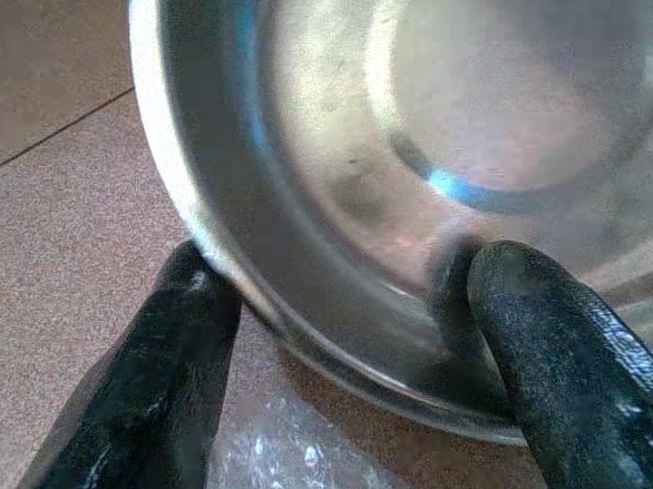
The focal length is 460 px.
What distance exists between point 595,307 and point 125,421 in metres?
0.069

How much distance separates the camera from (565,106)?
0.370 ft

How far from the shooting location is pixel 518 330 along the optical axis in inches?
2.97

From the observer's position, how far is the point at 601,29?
0.112m

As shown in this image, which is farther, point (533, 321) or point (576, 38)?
point (576, 38)

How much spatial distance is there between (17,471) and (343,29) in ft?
0.402

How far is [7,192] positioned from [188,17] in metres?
0.096

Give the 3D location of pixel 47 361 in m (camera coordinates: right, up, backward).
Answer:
(-0.067, -0.028, -0.108)

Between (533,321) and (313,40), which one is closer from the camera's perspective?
(533,321)

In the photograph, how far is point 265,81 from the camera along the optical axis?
10.3cm

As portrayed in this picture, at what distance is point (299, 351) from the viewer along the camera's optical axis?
85 millimetres

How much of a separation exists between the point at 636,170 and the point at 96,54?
0.191m

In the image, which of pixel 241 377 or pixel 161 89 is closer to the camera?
pixel 161 89

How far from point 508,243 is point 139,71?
0.078m

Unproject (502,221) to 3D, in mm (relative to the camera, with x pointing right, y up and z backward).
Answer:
(44, 6, -112)

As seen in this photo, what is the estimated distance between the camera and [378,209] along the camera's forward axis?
11.0cm

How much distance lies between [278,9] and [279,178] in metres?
0.039

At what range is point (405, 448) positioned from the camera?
91 mm

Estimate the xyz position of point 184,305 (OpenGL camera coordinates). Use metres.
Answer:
(-0.022, -0.010, -0.071)

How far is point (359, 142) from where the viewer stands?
110mm

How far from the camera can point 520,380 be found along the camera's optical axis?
0.072 meters
